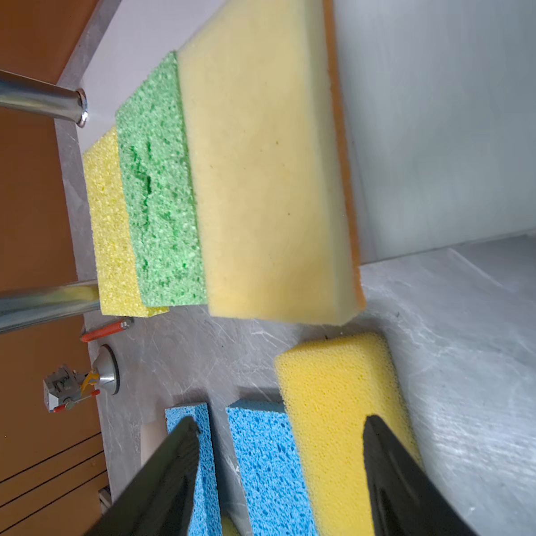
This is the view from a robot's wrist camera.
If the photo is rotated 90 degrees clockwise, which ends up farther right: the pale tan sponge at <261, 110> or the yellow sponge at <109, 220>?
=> The pale tan sponge.
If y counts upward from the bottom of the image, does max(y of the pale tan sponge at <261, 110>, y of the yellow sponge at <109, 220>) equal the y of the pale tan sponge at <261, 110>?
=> Yes.
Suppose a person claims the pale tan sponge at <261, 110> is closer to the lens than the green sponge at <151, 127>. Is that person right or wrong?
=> Right.
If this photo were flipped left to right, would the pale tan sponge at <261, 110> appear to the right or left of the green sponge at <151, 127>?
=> Left.
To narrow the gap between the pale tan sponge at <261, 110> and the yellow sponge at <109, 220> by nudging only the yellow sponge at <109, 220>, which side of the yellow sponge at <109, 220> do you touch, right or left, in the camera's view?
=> Left.
